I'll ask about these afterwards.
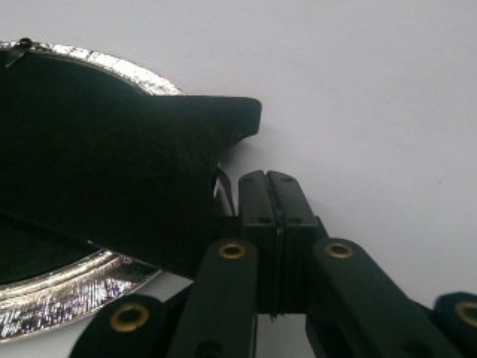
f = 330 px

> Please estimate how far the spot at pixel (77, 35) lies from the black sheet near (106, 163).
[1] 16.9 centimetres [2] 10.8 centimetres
2
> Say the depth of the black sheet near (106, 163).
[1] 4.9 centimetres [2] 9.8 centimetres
2
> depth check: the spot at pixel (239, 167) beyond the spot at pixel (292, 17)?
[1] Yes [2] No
2
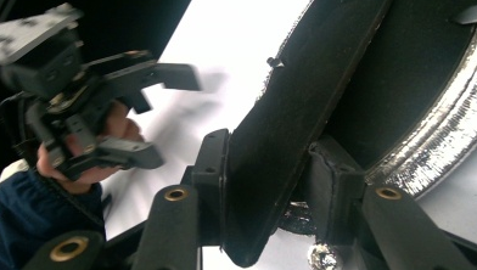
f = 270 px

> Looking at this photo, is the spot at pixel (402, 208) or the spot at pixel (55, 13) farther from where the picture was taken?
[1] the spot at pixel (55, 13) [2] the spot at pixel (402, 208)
1
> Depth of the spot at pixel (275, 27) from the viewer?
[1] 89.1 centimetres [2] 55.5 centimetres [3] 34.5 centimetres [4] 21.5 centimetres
4
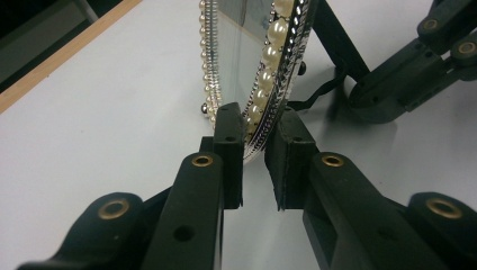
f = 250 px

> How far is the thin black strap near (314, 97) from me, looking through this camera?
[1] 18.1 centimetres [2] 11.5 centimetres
1
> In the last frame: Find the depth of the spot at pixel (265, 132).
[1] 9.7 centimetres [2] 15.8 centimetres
1
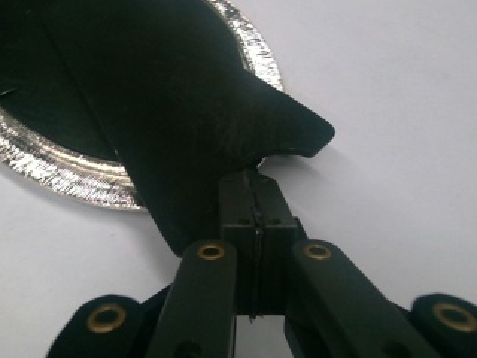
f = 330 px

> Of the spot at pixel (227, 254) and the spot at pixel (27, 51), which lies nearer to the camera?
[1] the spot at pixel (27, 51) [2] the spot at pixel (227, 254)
2
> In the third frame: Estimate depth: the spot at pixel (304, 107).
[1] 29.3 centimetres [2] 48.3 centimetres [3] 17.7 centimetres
3
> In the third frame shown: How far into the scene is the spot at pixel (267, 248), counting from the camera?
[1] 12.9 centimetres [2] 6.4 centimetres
1
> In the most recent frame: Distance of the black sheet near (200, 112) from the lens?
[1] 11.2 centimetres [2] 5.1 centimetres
1
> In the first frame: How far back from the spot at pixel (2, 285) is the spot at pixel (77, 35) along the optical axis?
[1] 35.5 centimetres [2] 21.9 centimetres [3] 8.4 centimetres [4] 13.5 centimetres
3
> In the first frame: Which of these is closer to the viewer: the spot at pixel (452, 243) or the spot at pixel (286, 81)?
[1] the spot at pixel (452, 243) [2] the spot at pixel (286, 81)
1
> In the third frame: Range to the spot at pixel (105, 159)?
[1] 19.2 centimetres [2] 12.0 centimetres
1
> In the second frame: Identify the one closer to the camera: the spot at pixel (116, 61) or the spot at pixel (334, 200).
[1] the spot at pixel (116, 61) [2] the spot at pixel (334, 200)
2
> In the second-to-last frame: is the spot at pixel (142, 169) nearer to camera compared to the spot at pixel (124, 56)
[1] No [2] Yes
2
